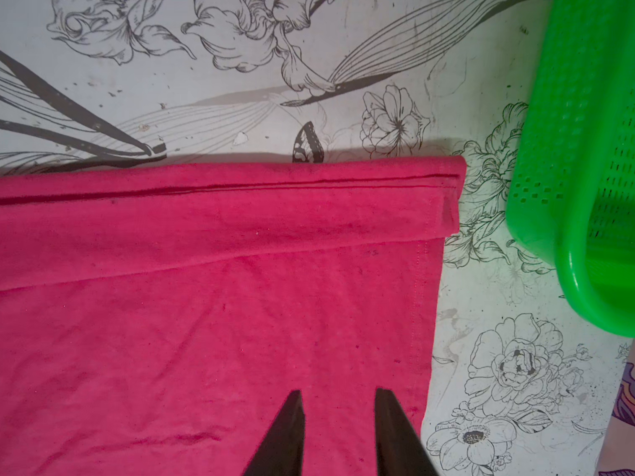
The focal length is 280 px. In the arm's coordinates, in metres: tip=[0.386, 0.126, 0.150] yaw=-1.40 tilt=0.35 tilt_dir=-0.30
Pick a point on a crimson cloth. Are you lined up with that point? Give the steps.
Crimson cloth: at (154, 297)
Where the gripper would land: (316, 285)
Error right in the image ≈ -0.121 m
Error up in the image ≈ -0.003 m
Image right, in the arm's axes = (cos(yaw), sin(yaw)) = (cos(-1.40), sin(-1.40)) = (0.170, -0.985)
Image up, in the arm's axes = (-sin(yaw), cos(yaw)) = (0.985, 0.170)
Move = error right × image right + error up × image up = -0.121 × (0.170, -0.985) + (-0.003) × (0.985, 0.170) = (-0.024, 0.119) m
Goal = tip + move = (0.386, 0.126) + (-0.024, 0.119) = (0.362, 0.245) m
Length of the move = √((-0.024)² + 0.119²) = 0.121 m
Lined up (within 0.02 m)? 0.121 ≥ 0.02, so no
